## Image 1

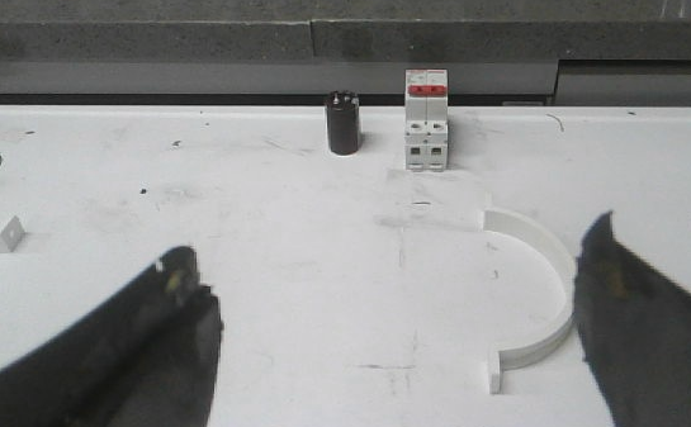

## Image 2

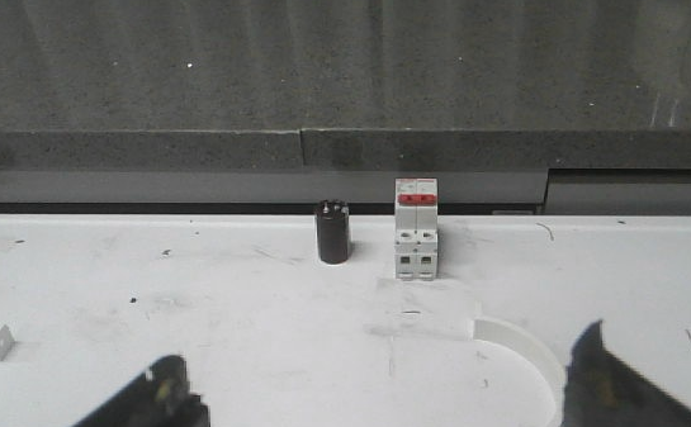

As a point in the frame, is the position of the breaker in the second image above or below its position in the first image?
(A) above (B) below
(B) below
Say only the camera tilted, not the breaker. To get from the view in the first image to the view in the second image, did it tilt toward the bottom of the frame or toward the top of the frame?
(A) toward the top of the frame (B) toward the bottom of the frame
(A) toward the top of the frame
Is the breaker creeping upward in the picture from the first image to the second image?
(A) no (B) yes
(A) no
